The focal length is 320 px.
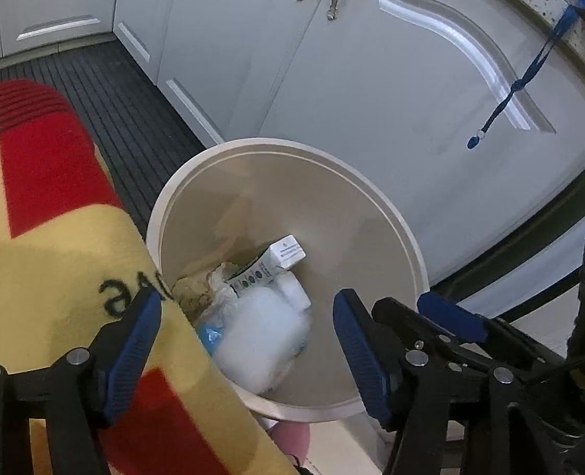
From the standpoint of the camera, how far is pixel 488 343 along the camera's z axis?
0.181 metres

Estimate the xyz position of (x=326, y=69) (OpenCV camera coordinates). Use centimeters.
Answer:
(6.1, -26.7, 46.6)

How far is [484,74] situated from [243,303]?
42.7 centimetres

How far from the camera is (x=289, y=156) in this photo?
1.089ft

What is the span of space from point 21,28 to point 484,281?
1.493 m

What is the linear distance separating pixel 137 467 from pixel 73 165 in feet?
0.496

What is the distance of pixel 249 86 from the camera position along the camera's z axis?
0.602m

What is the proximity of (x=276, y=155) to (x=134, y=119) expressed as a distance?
71.4 centimetres

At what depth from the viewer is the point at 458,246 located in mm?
442

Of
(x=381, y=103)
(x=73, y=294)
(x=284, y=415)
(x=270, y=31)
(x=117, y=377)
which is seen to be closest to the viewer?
(x=117, y=377)

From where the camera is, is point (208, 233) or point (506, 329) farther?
point (208, 233)

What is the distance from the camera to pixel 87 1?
0.745 metres

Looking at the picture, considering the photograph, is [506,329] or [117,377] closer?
[117,377]

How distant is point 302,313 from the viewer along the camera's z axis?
0.453 meters

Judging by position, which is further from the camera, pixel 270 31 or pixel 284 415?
pixel 270 31

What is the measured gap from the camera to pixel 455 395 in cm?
7.0

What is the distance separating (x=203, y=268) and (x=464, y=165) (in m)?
0.399

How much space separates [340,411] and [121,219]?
18.9cm

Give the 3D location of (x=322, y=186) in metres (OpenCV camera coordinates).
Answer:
(0.035, -0.058, 0.362)

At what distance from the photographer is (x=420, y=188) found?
45.0 cm

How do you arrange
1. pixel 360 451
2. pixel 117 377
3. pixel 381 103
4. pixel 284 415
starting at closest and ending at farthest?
1. pixel 117 377
2. pixel 284 415
3. pixel 381 103
4. pixel 360 451

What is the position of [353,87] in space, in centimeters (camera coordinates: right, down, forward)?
(9.9, -22.8, 45.0)

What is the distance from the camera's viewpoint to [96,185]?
143 millimetres
